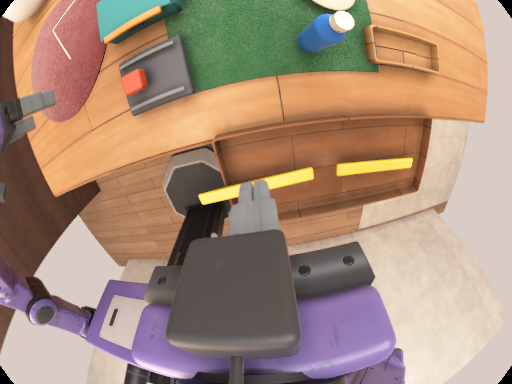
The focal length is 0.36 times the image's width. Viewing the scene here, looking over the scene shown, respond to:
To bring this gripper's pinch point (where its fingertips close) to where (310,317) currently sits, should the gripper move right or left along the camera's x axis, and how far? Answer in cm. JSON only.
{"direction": "right", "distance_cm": 1.7}

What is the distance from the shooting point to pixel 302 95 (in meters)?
0.311

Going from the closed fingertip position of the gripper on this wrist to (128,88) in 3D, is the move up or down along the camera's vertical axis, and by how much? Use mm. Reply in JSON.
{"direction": "up", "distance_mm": 180}

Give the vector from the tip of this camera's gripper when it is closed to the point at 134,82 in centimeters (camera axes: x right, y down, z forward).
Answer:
(-20.4, -18.7, 7.0)

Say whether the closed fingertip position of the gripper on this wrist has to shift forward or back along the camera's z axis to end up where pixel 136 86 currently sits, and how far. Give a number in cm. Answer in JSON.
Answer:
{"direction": "forward", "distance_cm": 7.5}

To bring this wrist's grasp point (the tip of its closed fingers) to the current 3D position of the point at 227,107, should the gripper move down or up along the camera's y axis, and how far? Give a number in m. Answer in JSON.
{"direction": "up", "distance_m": 0.161}

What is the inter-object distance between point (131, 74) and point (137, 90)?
3.2 centimetres

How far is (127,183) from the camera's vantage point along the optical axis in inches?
49.01

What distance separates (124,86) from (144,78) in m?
0.039

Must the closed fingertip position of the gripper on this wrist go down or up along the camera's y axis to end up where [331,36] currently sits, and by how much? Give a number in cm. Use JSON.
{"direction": "up", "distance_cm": 19.8}

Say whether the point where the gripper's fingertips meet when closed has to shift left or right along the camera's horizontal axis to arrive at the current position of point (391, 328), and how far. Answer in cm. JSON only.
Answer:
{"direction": "right", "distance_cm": 4.2}

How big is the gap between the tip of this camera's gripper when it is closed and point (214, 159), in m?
0.834

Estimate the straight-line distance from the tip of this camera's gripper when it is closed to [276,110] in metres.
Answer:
0.233

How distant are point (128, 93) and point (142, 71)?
0.045 m

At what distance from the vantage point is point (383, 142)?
0.354m

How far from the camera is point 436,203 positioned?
4.769 ft

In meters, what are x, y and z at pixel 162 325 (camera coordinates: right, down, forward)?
(-0.034, 0.049, 0.050)

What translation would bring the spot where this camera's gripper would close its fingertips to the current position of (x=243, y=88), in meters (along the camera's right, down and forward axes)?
(-0.023, -0.191, 0.145)

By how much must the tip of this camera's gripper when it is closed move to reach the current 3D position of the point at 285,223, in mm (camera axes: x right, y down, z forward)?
(240, 253, 1329)

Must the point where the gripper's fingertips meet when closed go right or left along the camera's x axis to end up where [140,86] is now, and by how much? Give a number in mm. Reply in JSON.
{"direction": "left", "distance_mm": 193}
